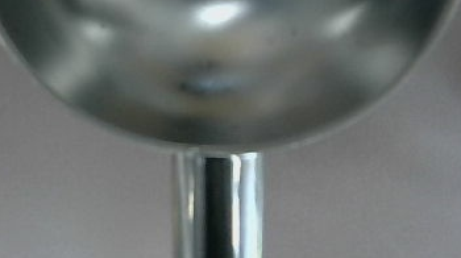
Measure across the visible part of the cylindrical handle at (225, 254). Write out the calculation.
Actual size: about 1.6 cm
Endpoints: (177, 254), (261, 254)
Apparent size = 261 - 177 = 84 px
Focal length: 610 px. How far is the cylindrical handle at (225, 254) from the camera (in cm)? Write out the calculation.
Distance = focal length * actual size / apparent size = 610 * 1.6 / 84 = 11.6 cm
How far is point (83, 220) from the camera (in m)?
0.463
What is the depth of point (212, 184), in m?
0.115
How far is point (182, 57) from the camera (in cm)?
12.4
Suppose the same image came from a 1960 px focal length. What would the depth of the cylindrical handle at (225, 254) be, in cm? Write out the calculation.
Distance = focal length * actual size / apparent size = 1960 * 1.6 / 84 = 37.3 cm
